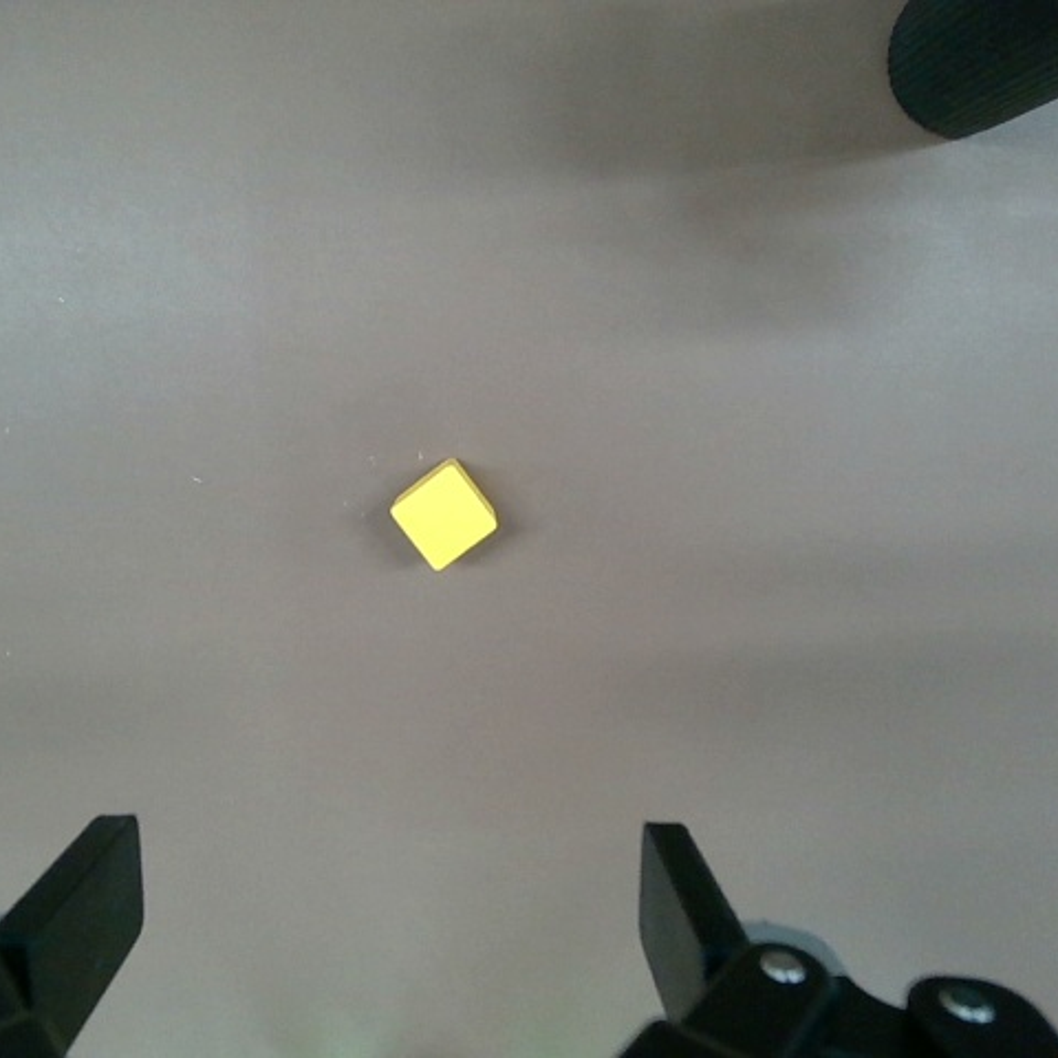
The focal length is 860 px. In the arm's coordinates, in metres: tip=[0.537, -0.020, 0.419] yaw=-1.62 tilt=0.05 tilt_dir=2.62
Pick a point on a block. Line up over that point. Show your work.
Block: pixel (441, 512)
Going straight down, the gripper lands at: (445, 532)
Error right in the picture ≈ -0.003 m
Error up in the picture ≈ 0.013 m
Picture right, in the arm's axes = (cos(yaw), sin(yaw)) = (cos(-1.62), sin(-1.62)) = (-0.049, -0.999)
Picture up, in the arm's axes = (-sin(yaw), cos(yaw)) = (0.999, -0.049)
Move = error right × picture right + error up × picture up = -0.003 × (-0.049, -0.999) + 0.013 × (0.999, -0.049) = (0.013, 0.002) m
New position = tip + move = (0.537, -0.020) + (0.013, 0.002) = (0.550, -0.018) m
Distance to move = √(0.013² + 0.002²) = 0.013 m
Lined up before moving (within 0.02 m)? 0.013 < 0.02, so yes
